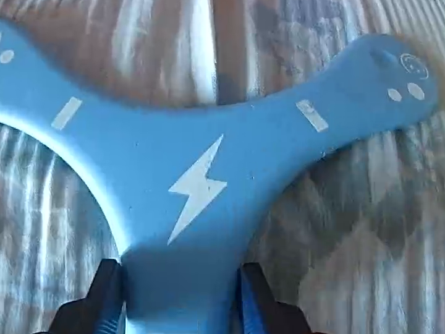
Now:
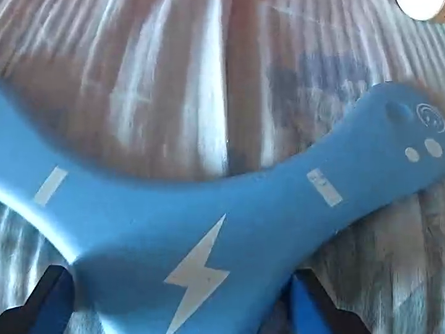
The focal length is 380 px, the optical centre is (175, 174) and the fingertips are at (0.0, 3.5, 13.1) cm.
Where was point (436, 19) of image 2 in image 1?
out of view
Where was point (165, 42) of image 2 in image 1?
out of view
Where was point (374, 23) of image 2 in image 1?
out of view
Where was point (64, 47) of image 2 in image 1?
out of view
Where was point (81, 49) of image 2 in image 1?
out of view
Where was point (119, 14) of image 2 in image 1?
out of view
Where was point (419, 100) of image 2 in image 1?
[403, 50]
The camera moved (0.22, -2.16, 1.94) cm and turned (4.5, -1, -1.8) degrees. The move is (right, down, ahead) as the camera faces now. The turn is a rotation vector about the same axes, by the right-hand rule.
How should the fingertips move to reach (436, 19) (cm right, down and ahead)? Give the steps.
In image 1: out of view, so can't triangulate
Depth by eye ≈ 18.0 cm
Right of the camera ≈ 16.2 cm
Down from the camera ≈ -9.6 cm
Offset = (right, down, depth) - fingertips = (16.2, -9.6, 18.0) - (0.0, 3.5, 13.1) = (16.2, -13.1, 4.9) cm
Would closing now pinch that exact spot? no
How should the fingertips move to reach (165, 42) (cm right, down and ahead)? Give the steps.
In image 1: out of view, so can't triangulate
Depth by eye ≈ 17.3 cm
Right of the camera ≈ -0.5 cm
Down from the camera ≈ -6.3 cm
Offset = (right, down, depth) - fingertips = (-0.5, -6.3, 17.3) - (0.0, 3.5, 13.1) = (-0.5, -9.8, 4.2) cm
Would closing now pinch that exact spot? no
